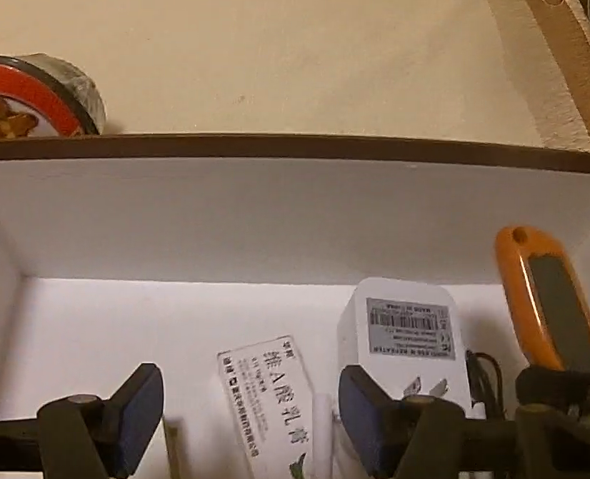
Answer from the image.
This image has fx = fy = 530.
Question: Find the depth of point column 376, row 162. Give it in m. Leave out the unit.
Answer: 0.223

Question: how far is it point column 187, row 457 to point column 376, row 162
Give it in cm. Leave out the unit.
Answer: 16.7

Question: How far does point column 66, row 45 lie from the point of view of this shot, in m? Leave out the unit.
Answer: 0.450

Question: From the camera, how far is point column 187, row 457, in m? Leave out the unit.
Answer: 0.245

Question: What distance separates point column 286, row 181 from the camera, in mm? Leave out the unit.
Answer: 233

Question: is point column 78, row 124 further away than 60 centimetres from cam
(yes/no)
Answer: No

